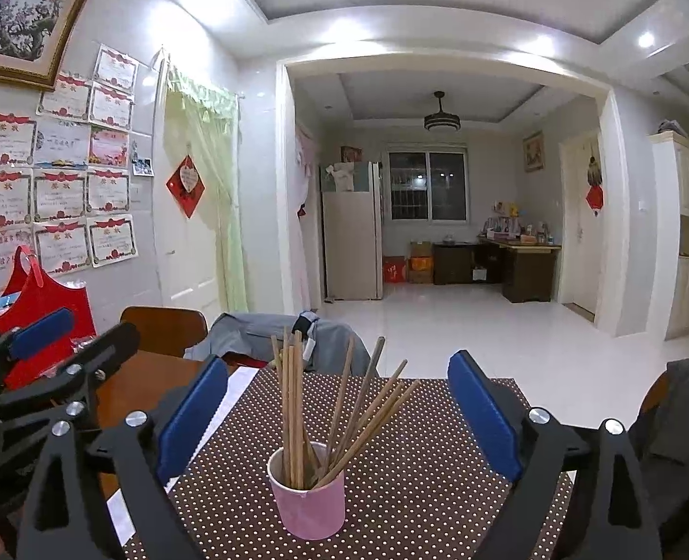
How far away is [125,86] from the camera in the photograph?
1.15 meters

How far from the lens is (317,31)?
195.8cm

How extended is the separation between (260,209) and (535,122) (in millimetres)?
3894

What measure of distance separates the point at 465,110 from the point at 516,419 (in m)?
4.78

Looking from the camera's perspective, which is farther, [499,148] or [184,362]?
[499,148]

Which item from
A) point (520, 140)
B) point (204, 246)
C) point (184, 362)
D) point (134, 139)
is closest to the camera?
point (184, 362)

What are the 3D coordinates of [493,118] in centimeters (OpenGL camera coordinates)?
(232.9, 249.5, -380.5)

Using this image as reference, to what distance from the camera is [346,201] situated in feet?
13.76

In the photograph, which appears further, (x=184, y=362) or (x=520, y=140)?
(x=520, y=140)

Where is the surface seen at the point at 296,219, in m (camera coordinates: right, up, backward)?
(-0.508, 0.642, -3.162)

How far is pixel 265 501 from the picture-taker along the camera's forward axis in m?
0.36

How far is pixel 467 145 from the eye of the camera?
4.35m

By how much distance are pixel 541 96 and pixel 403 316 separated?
10.428 ft

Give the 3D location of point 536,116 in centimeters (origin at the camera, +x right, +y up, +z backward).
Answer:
(264.4, 221.4, -308.2)

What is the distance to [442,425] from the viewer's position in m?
0.53

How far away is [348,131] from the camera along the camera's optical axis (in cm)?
463.6

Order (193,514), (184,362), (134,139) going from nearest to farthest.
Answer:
(193,514) → (184,362) → (134,139)

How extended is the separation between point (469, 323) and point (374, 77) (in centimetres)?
305.1

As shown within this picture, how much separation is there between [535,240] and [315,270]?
300.9cm

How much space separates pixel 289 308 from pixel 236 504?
102.63 inches

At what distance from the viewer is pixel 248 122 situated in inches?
103.19

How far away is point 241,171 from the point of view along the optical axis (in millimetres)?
2728

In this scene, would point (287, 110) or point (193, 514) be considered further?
point (287, 110)
